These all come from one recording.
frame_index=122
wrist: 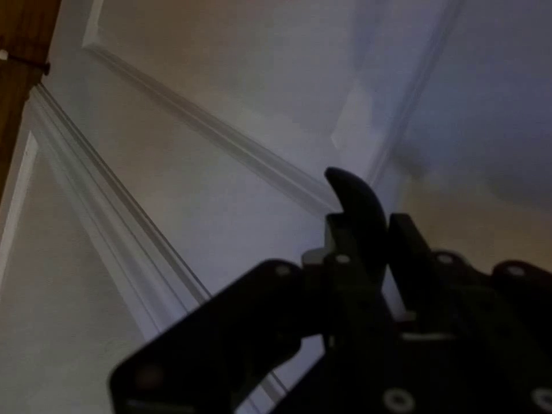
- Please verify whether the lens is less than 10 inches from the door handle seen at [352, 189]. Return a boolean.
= True
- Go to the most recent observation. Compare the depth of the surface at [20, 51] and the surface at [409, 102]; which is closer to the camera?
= surface at [409, 102]
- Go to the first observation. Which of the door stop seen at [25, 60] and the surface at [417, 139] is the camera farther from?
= door stop seen at [25, 60]
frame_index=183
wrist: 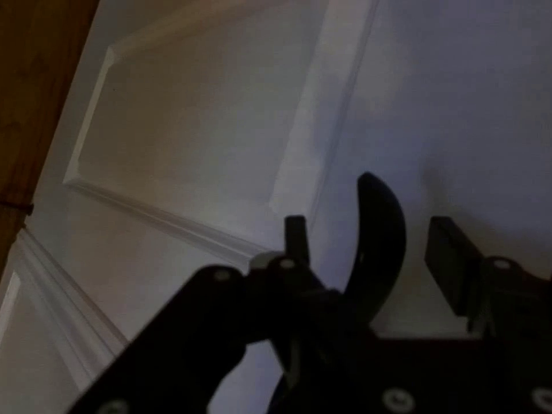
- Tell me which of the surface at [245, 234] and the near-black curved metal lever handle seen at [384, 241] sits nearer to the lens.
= near-black curved metal lever handle seen at [384, 241]
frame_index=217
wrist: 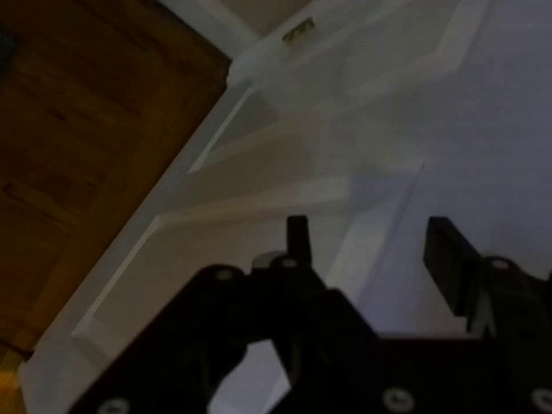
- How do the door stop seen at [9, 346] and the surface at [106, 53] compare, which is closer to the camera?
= door stop seen at [9, 346]
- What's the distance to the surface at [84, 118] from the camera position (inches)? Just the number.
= 38.4
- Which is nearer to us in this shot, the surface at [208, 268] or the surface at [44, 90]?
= surface at [208, 268]
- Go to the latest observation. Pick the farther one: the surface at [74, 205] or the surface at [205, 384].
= surface at [74, 205]
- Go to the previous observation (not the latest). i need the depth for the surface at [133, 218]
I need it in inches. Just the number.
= 19.4
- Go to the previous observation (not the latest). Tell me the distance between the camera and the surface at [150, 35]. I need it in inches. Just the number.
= 24.3
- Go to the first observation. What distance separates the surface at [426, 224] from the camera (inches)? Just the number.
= 8.4
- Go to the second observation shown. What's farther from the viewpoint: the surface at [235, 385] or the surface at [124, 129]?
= surface at [124, 129]
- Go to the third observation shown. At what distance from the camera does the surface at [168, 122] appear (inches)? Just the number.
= 42.6
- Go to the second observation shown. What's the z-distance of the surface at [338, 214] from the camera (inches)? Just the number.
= 10.0
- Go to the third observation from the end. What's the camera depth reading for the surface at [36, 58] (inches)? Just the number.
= 33.6
